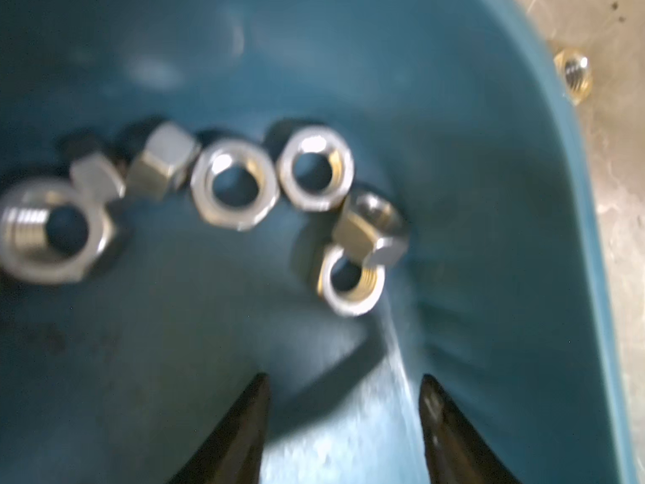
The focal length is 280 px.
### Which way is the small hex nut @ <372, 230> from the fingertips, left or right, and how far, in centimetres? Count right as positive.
1.0

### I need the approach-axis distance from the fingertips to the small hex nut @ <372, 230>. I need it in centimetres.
1.4

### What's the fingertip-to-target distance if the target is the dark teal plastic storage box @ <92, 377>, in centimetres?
7.4

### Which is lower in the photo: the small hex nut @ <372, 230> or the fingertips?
the fingertips

